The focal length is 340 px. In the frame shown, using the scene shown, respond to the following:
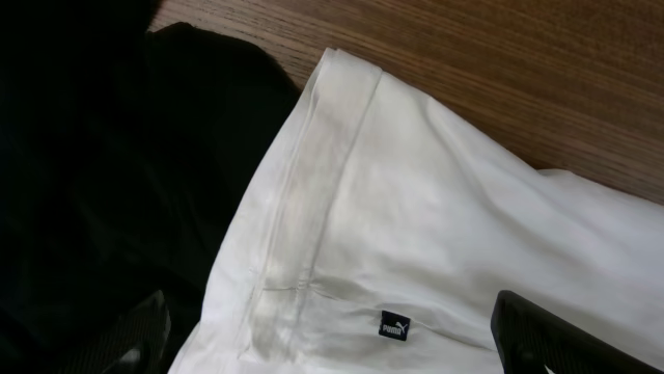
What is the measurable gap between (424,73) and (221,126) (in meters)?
0.11

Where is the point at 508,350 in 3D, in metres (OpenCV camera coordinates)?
(0.046, 0.042, 0.087)

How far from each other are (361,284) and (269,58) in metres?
0.13

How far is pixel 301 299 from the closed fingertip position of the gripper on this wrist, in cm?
9.2

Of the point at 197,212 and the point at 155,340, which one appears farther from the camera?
the point at 197,212

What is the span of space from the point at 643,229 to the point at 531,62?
11.4 cm

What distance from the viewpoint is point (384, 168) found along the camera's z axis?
0.609ft

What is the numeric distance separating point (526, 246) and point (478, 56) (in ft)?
0.36

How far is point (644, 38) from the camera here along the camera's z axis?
0.551ft

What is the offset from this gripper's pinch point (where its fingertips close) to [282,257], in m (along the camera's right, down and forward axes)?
(-0.025, 0.003, 0.082)

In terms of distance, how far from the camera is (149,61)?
165 millimetres

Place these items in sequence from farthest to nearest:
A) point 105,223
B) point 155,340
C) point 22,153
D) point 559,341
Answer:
1. point 105,223
2. point 22,153
3. point 155,340
4. point 559,341

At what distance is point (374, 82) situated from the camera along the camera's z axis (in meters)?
0.18

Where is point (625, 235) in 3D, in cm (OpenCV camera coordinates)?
(16.5, 2.7, 18.7)

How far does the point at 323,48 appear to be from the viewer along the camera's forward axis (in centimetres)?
17.7

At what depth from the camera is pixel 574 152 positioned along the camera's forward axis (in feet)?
0.59

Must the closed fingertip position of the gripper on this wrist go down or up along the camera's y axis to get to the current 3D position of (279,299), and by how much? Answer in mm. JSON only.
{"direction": "down", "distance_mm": 26}

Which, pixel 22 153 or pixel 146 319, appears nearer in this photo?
pixel 146 319

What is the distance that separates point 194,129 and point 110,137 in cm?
3.9

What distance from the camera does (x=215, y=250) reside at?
176 millimetres

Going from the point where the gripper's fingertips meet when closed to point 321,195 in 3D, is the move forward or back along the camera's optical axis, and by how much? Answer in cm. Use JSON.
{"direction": "forward", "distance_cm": 8.1}

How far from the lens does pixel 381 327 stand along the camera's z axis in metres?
0.19

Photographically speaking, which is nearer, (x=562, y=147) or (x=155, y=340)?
(x=155, y=340)

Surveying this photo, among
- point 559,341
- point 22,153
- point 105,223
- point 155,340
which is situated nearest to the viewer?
point 559,341

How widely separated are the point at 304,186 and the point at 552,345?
0.409 ft

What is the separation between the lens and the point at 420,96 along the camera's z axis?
17.8 centimetres

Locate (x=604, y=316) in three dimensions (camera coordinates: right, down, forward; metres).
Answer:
(0.161, 0.076, 0.198)
